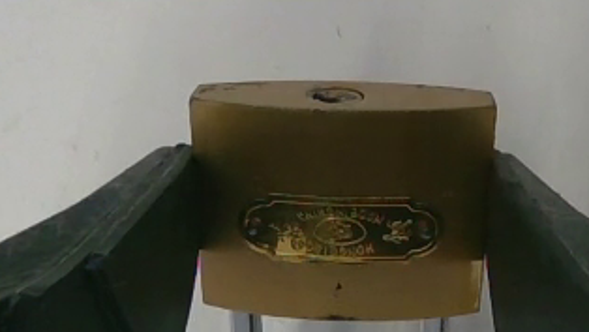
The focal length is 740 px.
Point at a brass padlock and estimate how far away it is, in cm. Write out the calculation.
Pixel: (347, 190)
Edge pixels: (343, 85), (343, 317)
Size in pixels = 317 − 85 = 232 px
Actual size ≈ 4.5 cm
Depth = focal length × actual size ÷ size in pixels = 740 × 4.5 ÷ 232 = 14.4 cm
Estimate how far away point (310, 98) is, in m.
0.14
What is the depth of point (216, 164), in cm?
13.7
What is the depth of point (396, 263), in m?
0.14
